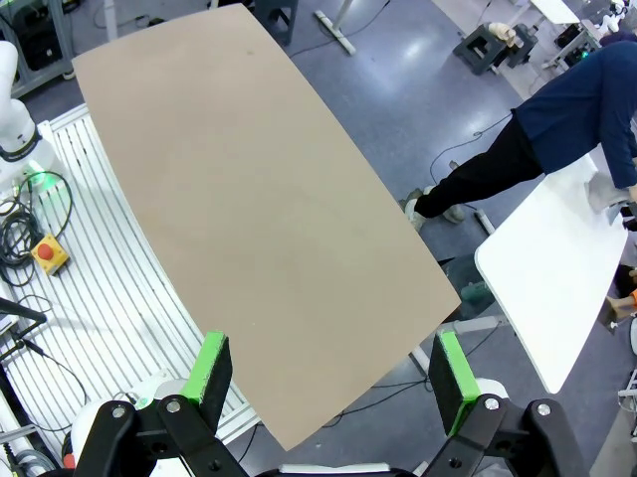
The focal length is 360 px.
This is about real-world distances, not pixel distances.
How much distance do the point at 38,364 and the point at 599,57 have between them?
6.501 ft

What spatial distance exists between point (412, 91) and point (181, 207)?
2195mm

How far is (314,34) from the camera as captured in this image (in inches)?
90.80

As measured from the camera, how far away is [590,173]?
1421 mm

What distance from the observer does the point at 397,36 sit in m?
2.610

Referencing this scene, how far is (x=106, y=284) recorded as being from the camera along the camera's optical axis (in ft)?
2.601

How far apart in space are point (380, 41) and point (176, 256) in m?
2.548

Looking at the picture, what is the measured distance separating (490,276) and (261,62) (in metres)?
0.936

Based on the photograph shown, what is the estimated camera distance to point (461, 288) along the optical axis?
4.965ft

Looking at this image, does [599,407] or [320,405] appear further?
[599,407]

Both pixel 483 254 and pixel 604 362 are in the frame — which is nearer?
pixel 483 254

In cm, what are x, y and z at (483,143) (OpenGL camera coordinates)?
(126.0, 79.5, -252.0)

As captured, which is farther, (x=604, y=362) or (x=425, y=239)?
(x=604, y=362)

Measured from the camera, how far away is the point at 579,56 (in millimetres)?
3805

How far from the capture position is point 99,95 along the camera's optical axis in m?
0.776

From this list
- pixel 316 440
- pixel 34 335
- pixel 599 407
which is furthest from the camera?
pixel 599 407

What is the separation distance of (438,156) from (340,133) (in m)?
1.556

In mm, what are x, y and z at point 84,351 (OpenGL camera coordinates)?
(-579, -258, -726)

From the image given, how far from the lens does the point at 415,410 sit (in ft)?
5.647

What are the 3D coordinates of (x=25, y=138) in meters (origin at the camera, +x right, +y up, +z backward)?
(-0.729, 0.267, -0.647)

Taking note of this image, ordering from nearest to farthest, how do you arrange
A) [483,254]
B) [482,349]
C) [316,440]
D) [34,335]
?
[34,335] < [483,254] < [316,440] < [482,349]

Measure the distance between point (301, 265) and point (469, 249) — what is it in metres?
1.641

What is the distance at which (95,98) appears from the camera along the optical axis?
77.0 cm
